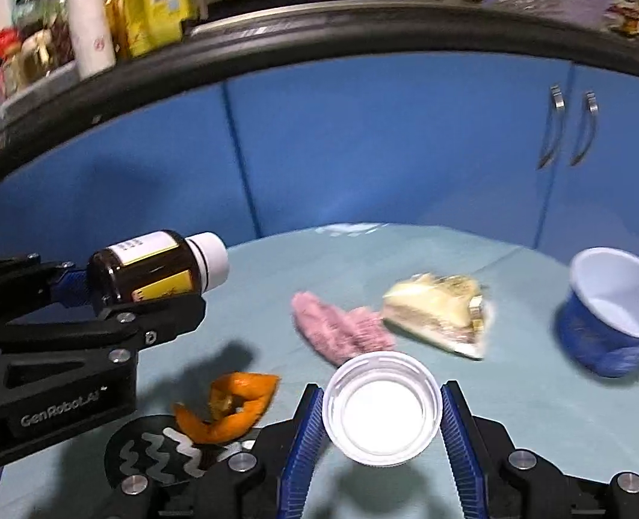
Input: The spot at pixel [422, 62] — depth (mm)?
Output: 295 mm, roughly.
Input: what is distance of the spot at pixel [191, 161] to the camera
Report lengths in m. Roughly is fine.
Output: Approximately 0.31 m.
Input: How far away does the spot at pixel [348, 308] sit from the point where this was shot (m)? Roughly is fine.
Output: Roughly 0.27 m.
